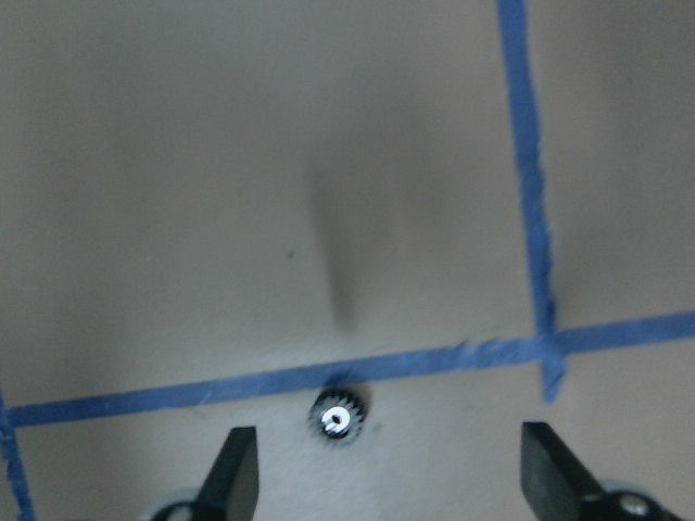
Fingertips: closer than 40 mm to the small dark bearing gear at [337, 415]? No.
